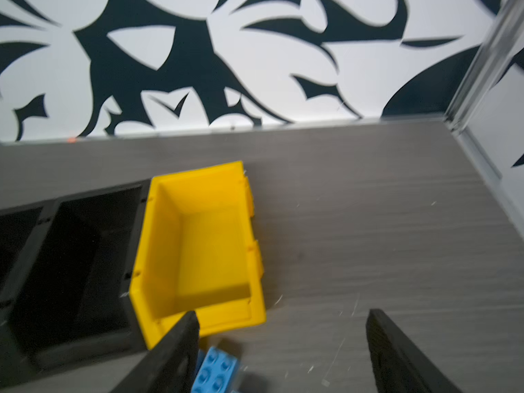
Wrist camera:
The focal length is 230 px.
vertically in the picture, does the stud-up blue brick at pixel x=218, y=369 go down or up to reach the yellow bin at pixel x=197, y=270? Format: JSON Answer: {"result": "up"}
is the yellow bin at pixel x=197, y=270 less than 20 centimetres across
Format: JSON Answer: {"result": true}
